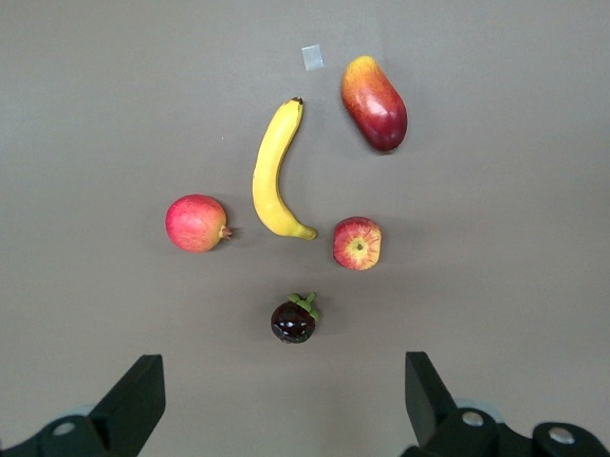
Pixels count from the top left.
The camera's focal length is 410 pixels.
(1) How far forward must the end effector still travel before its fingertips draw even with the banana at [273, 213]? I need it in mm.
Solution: Looks like 379 mm.
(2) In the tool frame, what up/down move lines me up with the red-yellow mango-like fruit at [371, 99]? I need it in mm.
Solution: Move 162 mm up.
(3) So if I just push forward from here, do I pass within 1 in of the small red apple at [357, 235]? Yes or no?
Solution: No
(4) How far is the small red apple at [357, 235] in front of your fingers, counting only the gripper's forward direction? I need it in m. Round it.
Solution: Approximately 0.35 m.
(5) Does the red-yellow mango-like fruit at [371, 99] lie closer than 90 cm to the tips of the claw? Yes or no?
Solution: Yes
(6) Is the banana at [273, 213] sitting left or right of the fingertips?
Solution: Going by the photo, left.
